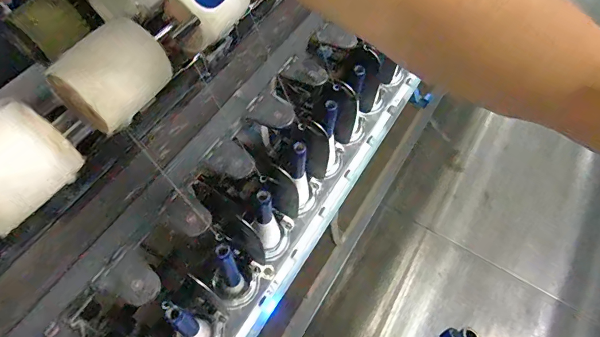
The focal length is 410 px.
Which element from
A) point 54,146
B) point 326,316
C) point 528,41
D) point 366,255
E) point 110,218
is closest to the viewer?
point 54,146

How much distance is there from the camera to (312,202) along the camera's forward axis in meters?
0.556

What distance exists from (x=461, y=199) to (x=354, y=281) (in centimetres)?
48.0

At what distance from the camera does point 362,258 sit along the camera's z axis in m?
1.338

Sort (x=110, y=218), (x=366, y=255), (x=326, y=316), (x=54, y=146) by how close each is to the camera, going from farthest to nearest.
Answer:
1. (x=366, y=255)
2. (x=326, y=316)
3. (x=110, y=218)
4. (x=54, y=146)

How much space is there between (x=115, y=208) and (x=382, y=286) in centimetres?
107.2

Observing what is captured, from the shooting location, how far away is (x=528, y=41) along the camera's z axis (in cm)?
20.4

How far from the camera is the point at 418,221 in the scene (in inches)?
56.03

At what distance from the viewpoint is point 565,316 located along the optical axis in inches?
49.73

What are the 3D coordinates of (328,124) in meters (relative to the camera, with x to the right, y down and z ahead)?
(0.035, -0.053, 0.495)

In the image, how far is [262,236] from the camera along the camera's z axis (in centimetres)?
49.7

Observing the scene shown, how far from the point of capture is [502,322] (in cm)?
130.3

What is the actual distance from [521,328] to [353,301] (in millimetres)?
552

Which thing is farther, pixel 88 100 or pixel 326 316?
pixel 326 316

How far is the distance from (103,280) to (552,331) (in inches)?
55.77

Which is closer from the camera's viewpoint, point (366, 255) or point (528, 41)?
point (528, 41)

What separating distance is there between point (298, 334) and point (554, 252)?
2.673 ft

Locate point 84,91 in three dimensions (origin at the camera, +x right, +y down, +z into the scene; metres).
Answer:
(-0.099, -0.035, 0.188)

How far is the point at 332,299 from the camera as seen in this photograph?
125.1 centimetres

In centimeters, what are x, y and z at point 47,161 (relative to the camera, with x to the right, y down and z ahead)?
(-10.8, -0.3, 17.4)

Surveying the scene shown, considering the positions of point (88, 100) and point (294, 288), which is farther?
point (294, 288)

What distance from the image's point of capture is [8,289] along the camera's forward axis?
1.028 ft

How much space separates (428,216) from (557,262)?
0.406 meters
